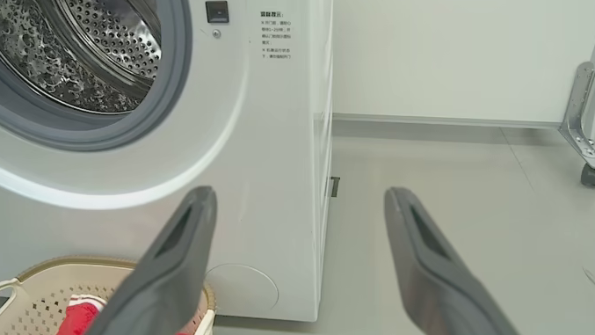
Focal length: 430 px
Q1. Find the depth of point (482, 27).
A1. 93.1 cm

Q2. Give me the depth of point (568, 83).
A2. 97.7 cm

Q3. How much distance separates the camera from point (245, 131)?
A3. 44.6 cm

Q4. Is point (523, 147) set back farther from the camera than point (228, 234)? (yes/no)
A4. yes

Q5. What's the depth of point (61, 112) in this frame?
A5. 54.6 cm

